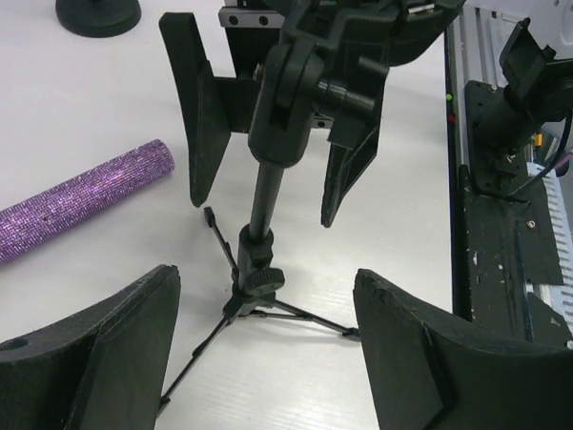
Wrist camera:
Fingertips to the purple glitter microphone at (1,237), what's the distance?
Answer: 0.276m
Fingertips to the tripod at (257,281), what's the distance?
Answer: 0.103m
